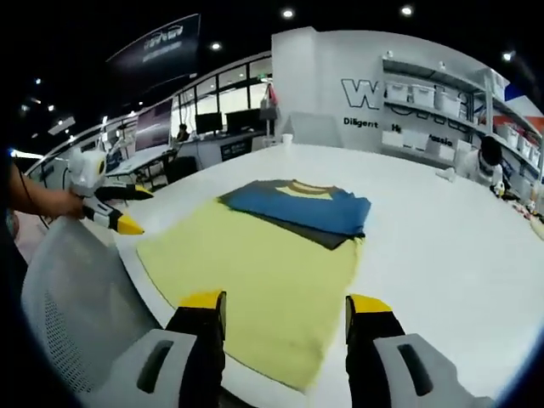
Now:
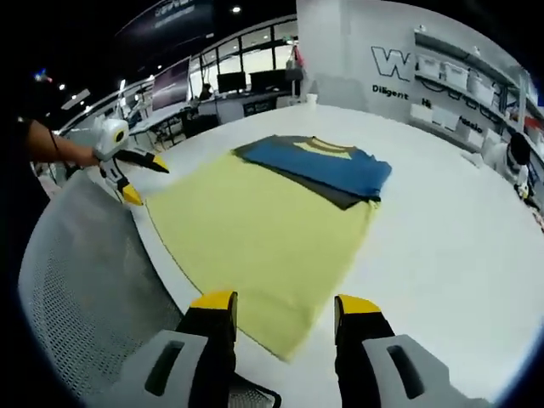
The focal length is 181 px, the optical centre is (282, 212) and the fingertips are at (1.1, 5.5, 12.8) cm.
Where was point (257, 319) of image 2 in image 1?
[270, 359]
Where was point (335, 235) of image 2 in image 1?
[327, 274]
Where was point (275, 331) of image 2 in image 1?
[289, 367]
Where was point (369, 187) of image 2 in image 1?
[352, 225]
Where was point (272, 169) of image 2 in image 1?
[259, 216]
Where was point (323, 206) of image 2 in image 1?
[311, 249]
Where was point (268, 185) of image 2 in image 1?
[255, 232]
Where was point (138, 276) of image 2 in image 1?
[129, 324]
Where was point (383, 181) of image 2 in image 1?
[365, 217]
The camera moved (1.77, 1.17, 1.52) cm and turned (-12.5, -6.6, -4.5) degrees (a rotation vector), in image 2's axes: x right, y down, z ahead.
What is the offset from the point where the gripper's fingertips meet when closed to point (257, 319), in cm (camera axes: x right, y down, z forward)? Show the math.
Same point in image 1: (270, 359)
Lens distortion: too large to triangulate
Depth by eye ≈ 14.6 cm
Right of the camera ≈ -2.2 cm
Down from the camera ≈ 9.9 cm
Offset = (right, down, depth) - fingertips = (-2.2, 9.9, 14.6) - (1.1, 5.5, 12.8) = (-3.3, 4.4, 1.8) cm
Between the fingers? no
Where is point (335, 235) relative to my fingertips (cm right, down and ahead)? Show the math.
Same point in image 1: (327, 274)
Lens distortion: small
With the camera's turn undone = (327, 274) rotated by (12.5, 6.6, 4.5) degrees = (344, 238)
Shift in x = 344 - 335 = 9 px, too small to triangulate
Depth by eye ≈ 21.7 cm
Right of the camera ≈ 6.6 cm
Down from the camera ≈ 2.8 cm
Offset = (right, down, depth) - fingertips = (6.6, 2.8, 21.7) - (1.1, 5.5, 12.8) = (5.5, -2.7, 8.9) cm
Between the fingers? no
